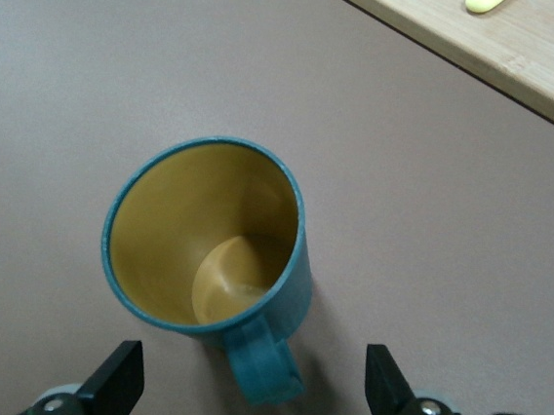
Operator: What's the range from the camera to pixel (290, 212) (centimetres)? No need to be exact.
Robot: approximately 19 cm
Operator: At what distance from the camera does pixel (12, 235) appear (centimetres)? No need to be exact.
Robot: approximately 27 cm
Operator: How far from the camera would you say pixel (506, 392) is (centimetres)? No need to be exact.
Robot: approximately 18 cm
Operator: How far away from the viewer does pixel (286, 182) sit (centimetres)? No need to be exact.
Robot: approximately 16 cm
Operator: Tell me the distance from the viewpoint to pixel (159, 37). Answer in centimetres. No need to be exact.
Robot: approximately 36 cm
Operator: Please tell me the depth of pixel (166, 138) as seen from the camera. Answer in centimetres. No need to be exact.
Robot: approximately 30 cm
Operator: Can you tell how far pixel (498, 376) is from the camera (centimetres)? No need to be exact.
Robot: approximately 19 cm
